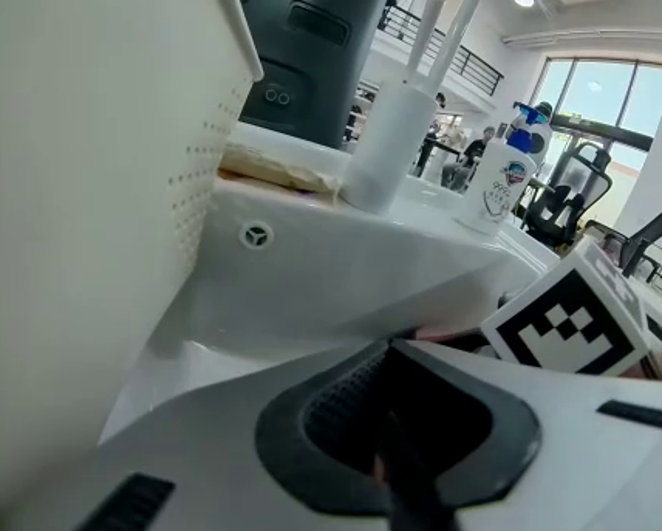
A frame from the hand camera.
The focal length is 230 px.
### Estimate depth: the black office chair at (566, 198). A rough figure will do. Say it as you would aloud.
One hundred twelve centimetres.

### Which is farther away in this picture, pixel (291, 164) or pixel (432, 154)?
Pixel (432, 154).

### Distance between the black office chair at (566, 198) and pixel (269, 282) please
A rough figure will do. Say it as you would aloud.
Two hundred three centimetres.

### Using depth, how far is pixel (283, 355) from pixel (483, 267)? A rough figure will do. Say it as you would aloud.
Twenty-four centimetres.

### Okay, how far behind pixel (483, 267) does pixel (565, 127) sit? A rough figure will do. Say it as you would aloud.
Two hundred forty-four centimetres.

